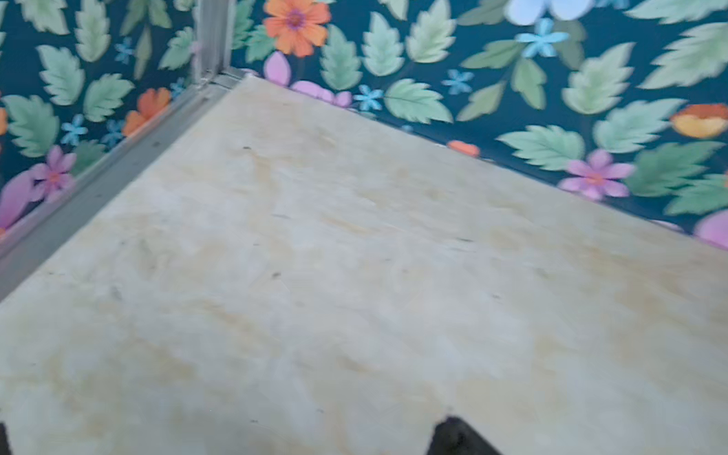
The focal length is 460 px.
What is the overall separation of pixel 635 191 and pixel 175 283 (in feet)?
1.66

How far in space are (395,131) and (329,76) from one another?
4.21 inches

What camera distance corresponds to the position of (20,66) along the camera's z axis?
0.31m

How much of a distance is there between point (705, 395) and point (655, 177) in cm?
23.4

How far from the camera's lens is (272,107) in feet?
1.82

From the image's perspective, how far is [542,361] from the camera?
0.41 metres

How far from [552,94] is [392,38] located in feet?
0.57

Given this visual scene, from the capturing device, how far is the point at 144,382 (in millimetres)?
287

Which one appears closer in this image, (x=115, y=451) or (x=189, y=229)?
(x=115, y=451)

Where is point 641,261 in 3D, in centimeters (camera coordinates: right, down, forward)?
(24.7, 2.5, 53.3)

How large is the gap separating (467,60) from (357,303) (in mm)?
305

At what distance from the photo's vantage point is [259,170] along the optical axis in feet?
1.52

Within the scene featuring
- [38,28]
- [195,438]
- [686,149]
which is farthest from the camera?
[686,149]

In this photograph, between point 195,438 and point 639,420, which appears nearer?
point 195,438

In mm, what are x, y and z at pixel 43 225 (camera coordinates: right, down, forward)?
(-283, 1, 356)

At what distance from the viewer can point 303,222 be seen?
1.408 ft

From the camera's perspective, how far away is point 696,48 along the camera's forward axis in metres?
0.51

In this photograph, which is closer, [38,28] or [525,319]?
[38,28]

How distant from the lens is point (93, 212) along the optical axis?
0.37 m

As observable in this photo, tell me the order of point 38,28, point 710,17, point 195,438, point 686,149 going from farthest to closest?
1. point 686,149
2. point 710,17
3. point 38,28
4. point 195,438

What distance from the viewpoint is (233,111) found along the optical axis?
52.7cm

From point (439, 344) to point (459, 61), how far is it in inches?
12.14

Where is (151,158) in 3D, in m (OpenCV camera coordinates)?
(-0.218, -0.065, 0.438)
